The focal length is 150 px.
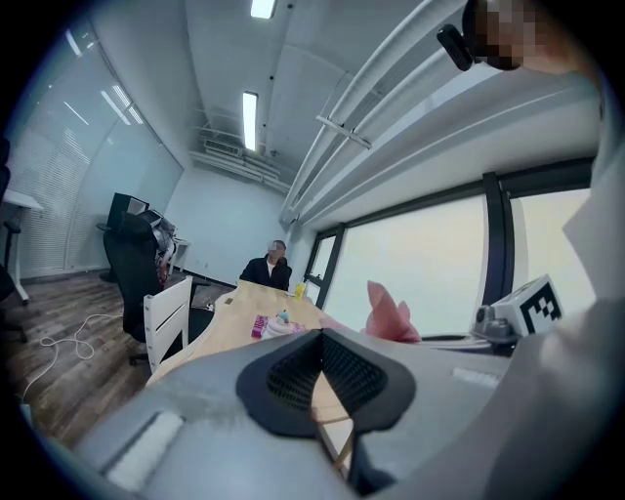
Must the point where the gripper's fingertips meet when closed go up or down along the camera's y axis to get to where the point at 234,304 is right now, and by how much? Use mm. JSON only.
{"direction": "down", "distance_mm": 242}

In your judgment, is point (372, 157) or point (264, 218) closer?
point (372, 157)

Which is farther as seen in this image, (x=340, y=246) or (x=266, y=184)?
(x=266, y=184)

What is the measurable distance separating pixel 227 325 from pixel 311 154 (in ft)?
4.47

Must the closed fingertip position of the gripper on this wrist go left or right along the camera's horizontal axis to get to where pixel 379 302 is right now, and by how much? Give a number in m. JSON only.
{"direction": "right", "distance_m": 0.058}

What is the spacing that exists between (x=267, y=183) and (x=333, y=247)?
246.9cm

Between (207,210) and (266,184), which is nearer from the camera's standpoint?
(207,210)

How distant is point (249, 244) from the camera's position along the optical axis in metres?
3.38

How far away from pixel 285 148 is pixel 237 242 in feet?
7.75

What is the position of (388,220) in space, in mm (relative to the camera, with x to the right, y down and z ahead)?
(699, -308, 1300)

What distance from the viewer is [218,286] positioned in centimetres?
296.5

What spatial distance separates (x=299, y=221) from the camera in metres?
3.12

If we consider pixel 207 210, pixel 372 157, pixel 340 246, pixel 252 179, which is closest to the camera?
pixel 372 157

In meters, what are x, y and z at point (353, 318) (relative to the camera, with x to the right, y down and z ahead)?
(0.375, 0.651, 1.347)

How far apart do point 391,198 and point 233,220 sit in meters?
3.38

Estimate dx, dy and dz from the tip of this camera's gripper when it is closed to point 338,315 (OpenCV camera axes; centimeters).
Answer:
(25.8, 66.1, 145.7)

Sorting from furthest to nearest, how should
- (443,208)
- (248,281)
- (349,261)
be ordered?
(349,261)
(248,281)
(443,208)

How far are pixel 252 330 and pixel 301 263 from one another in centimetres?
221.3

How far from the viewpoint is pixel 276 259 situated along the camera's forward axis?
1672 mm

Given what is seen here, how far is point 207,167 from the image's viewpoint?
2.98 m

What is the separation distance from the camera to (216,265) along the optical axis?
10.098 ft

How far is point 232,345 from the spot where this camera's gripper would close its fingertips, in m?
0.48

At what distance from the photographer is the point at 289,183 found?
3399mm

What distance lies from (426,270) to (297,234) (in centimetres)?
259.0

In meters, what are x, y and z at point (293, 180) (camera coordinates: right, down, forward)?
(-0.527, -1.800, 3.415)

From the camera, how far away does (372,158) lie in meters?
1.01

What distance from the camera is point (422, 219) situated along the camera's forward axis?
0.96m
